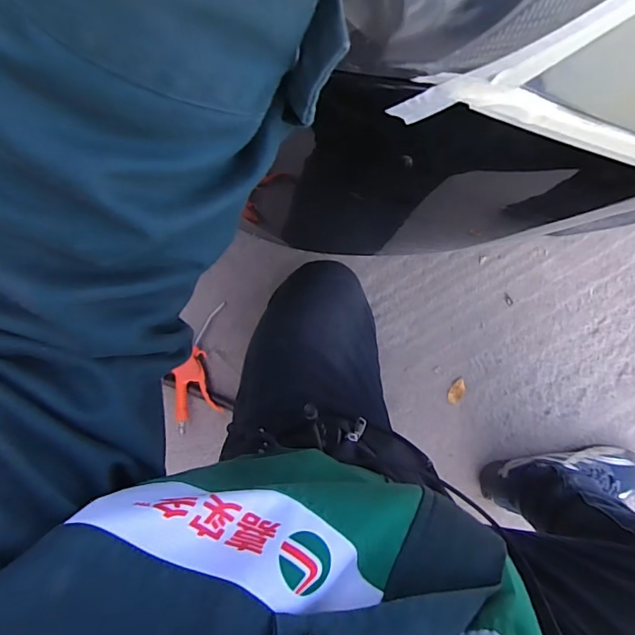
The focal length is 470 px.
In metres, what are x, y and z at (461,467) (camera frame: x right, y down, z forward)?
(0.265, 0.275, 0.863)

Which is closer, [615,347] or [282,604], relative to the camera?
[282,604]

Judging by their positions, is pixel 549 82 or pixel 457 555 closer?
pixel 549 82

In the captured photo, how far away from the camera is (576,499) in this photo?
676 millimetres

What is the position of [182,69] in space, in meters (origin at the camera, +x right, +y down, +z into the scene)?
(-0.038, -0.070, 0.133)

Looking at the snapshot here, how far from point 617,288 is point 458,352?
0.31m

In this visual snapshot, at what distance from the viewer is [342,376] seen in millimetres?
657

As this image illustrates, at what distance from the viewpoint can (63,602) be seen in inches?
7.00

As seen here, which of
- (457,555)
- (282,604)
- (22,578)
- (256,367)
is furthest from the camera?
(256,367)

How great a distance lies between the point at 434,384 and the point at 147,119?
797mm

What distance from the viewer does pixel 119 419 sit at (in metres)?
0.23

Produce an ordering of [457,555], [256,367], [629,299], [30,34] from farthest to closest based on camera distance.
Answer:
[629,299] > [256,367] > [457,555] > [30,34]

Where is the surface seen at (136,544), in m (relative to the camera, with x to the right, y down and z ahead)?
(-0.074, 0.094, 0.197)

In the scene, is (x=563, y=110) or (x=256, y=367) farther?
(x=256, y=367)

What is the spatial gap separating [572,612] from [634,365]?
55.0cm

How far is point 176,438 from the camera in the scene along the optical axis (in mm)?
891

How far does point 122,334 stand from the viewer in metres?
0.21

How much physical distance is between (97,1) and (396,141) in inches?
23.58

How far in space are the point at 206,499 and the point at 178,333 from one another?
0.10 meters

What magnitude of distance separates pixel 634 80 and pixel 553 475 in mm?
648

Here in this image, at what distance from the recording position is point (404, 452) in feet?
1.77

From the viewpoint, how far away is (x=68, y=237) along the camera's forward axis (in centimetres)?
16.7

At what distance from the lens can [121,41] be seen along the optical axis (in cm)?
12.3
